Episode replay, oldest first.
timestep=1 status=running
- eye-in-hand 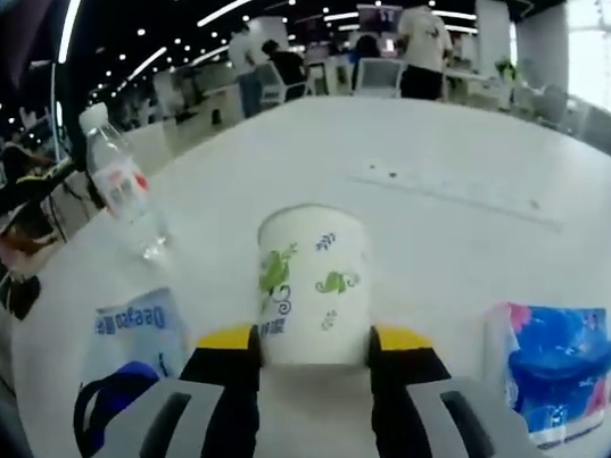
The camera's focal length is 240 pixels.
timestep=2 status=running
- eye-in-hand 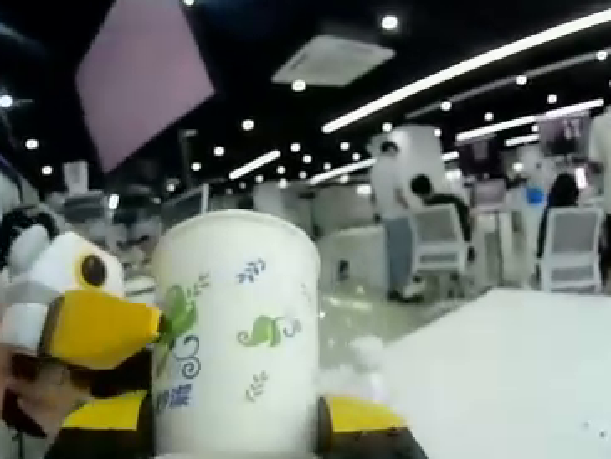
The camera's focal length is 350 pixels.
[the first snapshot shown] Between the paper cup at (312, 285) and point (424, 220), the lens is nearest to the paper cup at (312, 285).
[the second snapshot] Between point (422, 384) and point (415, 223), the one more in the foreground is point (422, 384).
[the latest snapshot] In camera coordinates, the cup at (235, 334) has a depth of 97 mm.
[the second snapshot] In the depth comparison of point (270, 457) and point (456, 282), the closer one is point (270, 457).
